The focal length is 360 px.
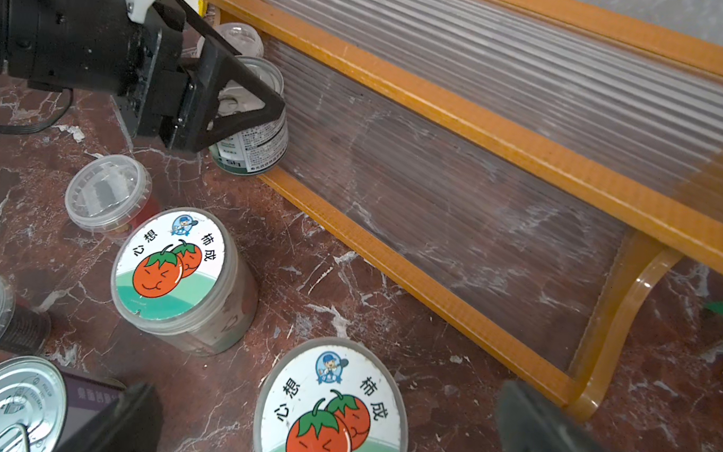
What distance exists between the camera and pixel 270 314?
1.028 feet

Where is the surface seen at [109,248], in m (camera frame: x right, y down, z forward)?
(-0.252, 0.021, 0.335)

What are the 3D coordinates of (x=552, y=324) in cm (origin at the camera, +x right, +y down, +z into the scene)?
(15.4, 7.4, 31.7)

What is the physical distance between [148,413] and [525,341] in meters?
0.291

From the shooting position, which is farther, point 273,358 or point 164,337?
point 273,358

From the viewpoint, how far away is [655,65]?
0.232 m

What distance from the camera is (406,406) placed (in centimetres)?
28.6

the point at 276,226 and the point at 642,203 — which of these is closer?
the point at 642,203

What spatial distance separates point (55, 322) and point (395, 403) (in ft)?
1.008

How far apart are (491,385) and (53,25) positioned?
0.353 meters

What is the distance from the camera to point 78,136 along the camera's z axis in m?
0.399

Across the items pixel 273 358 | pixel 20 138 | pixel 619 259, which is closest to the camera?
pixel 273 358

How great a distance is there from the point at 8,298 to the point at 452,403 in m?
0.344

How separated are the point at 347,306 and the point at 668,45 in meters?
0.279

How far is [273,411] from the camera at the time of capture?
20.3 cm

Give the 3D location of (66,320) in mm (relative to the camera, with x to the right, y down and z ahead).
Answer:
(-265, 79, 304)

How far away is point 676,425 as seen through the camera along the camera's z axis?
0.948ft

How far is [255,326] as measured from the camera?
30.9 centimetres

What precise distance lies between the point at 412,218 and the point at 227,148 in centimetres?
18.5

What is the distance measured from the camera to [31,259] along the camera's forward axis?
32.7 cm

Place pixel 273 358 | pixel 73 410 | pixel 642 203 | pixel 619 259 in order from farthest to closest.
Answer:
1. pixel 619 259
2. pixel 273 358
3. pixel 73 410
4. pixel 642 203

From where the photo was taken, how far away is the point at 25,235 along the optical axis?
0.339m

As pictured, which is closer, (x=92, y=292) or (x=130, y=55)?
(x=130, y=55)
